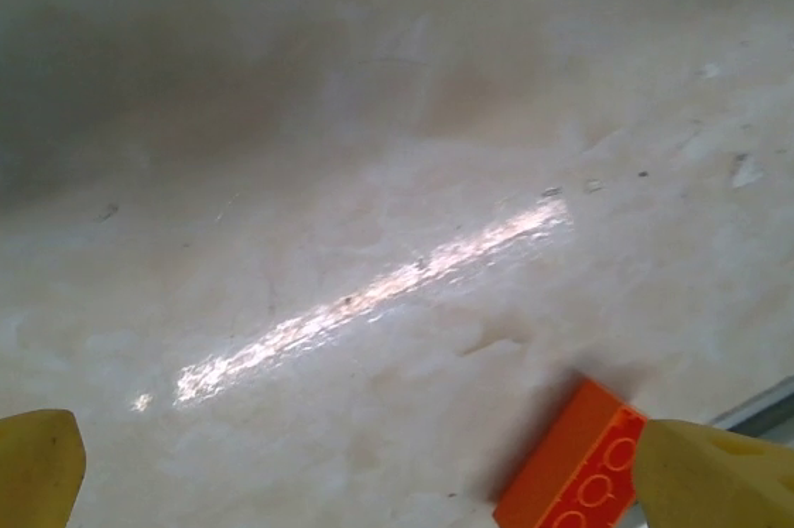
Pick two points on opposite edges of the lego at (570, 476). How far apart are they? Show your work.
Actual size ≈ 3.9 cm
Edge pixels: (531, 449), (622, 514)
Size in the image = √((622 − 531)² + (514 − 449)²) = 112 px
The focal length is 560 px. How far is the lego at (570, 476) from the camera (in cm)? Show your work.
Distance from the camera = focal length × actual size ÷ size in the image = 560 × 3.9 ÷ 112 = 19.5 cm
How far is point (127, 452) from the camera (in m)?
0.17
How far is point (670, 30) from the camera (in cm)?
17.9
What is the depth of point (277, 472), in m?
0.19
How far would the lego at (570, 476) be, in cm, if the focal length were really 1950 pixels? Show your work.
Distance from the camera = focal length × actual size ÷ size in the image = 1950 × 3.9 ÷ 112 = 67.9 cm
